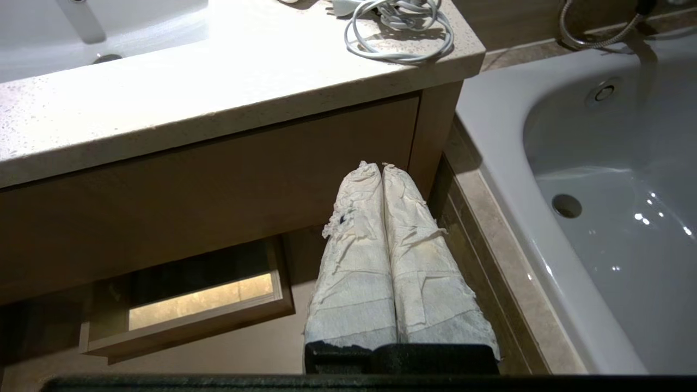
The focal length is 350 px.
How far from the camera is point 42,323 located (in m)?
0.877

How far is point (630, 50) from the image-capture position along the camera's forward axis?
0.734 meters

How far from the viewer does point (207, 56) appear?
43.7 cm

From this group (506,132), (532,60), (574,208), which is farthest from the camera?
(574,208)

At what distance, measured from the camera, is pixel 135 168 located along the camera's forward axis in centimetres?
44.8

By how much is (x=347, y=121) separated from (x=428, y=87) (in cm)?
11.7

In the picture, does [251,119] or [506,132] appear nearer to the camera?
[251,119]

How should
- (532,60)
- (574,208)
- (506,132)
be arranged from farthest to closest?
1. (574,208)
2. (532,60)
3. (506,132)

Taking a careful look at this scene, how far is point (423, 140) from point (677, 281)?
0.825 m

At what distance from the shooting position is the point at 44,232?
520 mm

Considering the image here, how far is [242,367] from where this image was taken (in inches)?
31.52

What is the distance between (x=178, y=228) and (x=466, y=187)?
20.23 inches

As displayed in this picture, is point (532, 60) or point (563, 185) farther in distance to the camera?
point (563, 185)

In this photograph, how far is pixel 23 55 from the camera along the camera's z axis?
2.208 ft

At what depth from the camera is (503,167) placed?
0.607 m

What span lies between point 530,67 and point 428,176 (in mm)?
322

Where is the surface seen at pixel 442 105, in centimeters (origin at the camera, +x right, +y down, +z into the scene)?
(13.7, -13.4, 51.4)

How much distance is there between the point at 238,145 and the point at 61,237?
0.336 m

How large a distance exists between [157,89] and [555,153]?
3.065ft

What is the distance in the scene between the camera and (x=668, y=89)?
2.600 ft

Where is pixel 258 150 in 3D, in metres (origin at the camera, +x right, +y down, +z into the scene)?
(-0.125, -0.065, 0.486)

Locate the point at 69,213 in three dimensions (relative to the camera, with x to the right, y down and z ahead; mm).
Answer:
(-394, 22, 495)

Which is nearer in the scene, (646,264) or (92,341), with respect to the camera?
(92,341)
